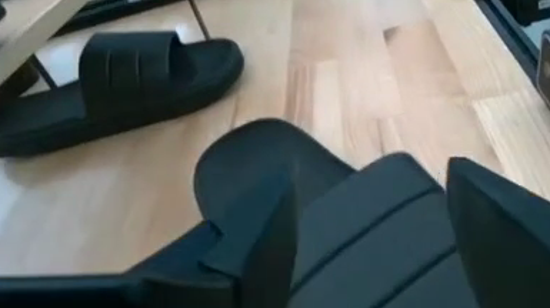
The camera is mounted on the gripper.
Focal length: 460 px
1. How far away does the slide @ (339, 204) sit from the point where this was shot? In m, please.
0.205 m.
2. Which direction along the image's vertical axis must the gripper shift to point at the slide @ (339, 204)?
Down.
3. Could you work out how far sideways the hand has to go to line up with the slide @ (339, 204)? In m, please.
0.006 m to the left.
